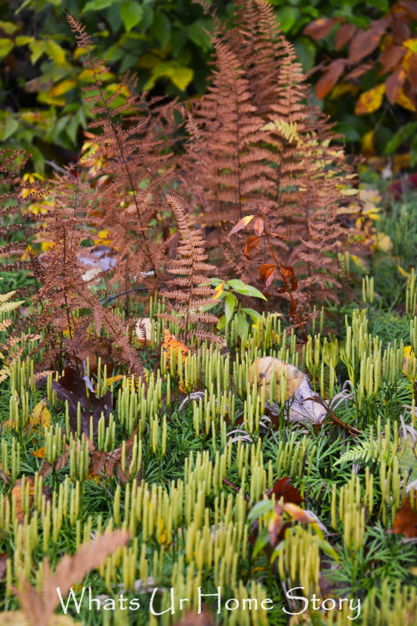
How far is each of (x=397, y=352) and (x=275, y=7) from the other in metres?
3.92

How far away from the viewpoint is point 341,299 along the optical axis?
3104 mm

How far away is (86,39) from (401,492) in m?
2.27

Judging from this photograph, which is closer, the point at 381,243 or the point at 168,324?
the point at 168,324

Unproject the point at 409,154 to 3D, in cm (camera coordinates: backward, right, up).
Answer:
(-604, 212, 167)

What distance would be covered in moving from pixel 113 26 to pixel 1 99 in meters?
2.13

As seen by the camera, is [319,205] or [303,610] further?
[319,205]

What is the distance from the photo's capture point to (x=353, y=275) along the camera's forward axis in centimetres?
324

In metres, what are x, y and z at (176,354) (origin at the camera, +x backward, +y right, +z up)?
(-2.26, -0.13, -0.16)

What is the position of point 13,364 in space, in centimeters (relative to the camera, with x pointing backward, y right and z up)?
(-215, -73, -19)

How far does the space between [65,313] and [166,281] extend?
1.63ft

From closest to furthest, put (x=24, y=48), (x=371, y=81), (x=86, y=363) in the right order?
1. (x=86, y=363)
2. (x=371, y=81)
3. (x=24, y=48)

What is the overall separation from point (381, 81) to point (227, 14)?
1695mm

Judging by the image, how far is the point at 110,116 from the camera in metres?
2.75

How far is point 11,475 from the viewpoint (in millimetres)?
1691

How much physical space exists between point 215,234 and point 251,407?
161cm

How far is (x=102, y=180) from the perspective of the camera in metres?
4.03

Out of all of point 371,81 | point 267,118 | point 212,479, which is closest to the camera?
point 212,479

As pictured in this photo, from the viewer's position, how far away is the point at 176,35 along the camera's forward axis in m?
4.82

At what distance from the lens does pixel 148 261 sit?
9.42 feet

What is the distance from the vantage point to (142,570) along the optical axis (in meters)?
1.25

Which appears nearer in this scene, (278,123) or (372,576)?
(372,576)

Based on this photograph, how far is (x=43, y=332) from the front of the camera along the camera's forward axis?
251cm
